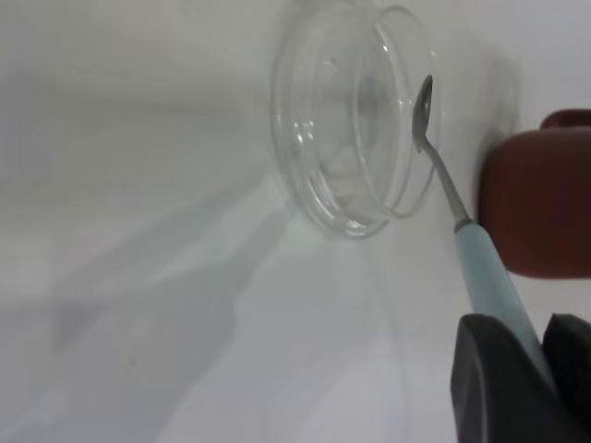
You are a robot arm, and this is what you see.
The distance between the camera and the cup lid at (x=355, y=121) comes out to 22.0 centimetres.
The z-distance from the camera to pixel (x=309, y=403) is 20.8 centimetres.
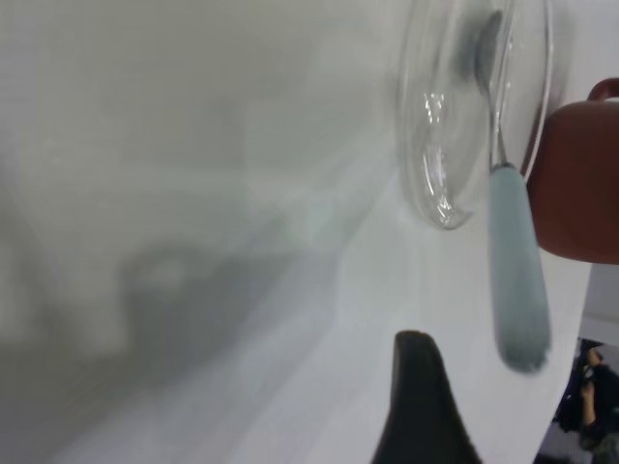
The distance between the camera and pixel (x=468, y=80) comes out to 21.6 centimetres.
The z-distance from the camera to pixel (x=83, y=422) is 9.3 centimetres.
